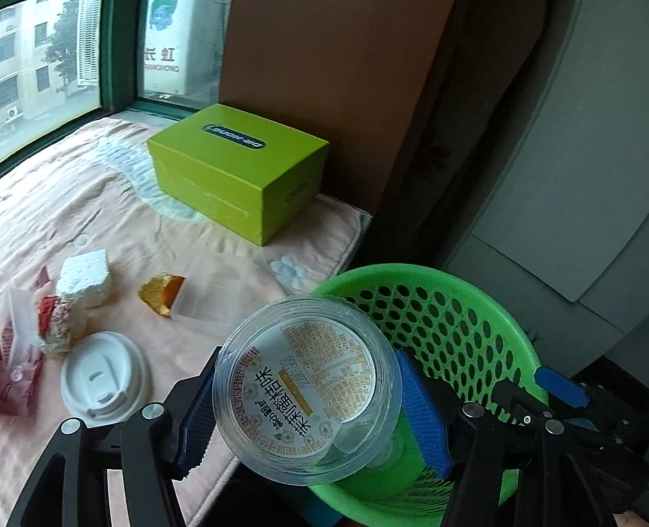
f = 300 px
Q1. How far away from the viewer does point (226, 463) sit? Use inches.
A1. Around 7.3 inches.

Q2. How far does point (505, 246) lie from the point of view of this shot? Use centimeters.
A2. Around 59.9 centimeters.

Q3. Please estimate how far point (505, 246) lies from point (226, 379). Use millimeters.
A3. Around 680 millimeters.

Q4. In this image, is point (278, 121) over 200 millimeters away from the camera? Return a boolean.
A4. True

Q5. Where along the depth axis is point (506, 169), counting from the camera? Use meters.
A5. Around 0.507 meters.

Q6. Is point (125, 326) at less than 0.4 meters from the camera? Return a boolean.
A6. True

